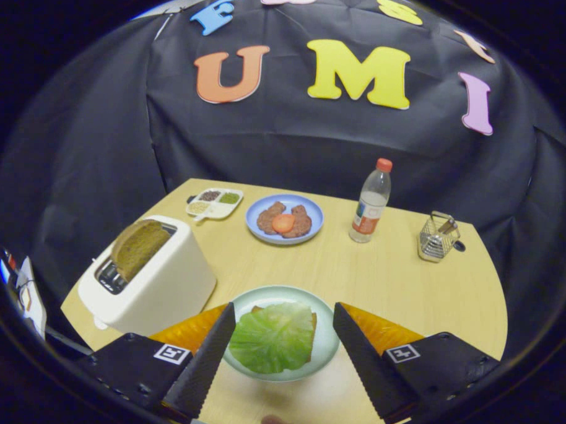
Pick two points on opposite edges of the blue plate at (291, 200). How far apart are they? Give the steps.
Real size ≈ 20.5 cm
Edges: (246, 219), (323, 219)
Apparent size = 323 - 246 = 77 px
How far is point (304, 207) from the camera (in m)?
0.568
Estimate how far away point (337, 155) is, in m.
0.665
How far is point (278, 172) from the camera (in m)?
0.759
